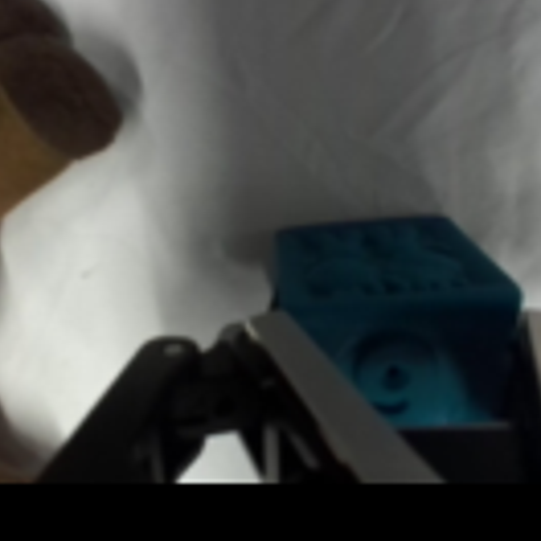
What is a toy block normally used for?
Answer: Playing, stacking and building
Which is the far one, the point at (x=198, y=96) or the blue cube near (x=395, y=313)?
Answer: The point at (x=198, y=96)
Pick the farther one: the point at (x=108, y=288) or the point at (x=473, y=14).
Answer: The point at (x=108, y=288)
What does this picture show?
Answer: A robot gripper is at a blue block with raised designs on its faces, over a wrinkled white cloth.
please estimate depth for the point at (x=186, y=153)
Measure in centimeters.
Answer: 14.9 centimeters
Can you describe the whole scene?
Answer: A black and grey gripper reaches in from the bottom of the view, with a blue block with raised designs at its jaws. A wrinkled white cloth fills most of the background, partly in shadow. In the upper left corner there is a blurry object that is dark brown and tan.
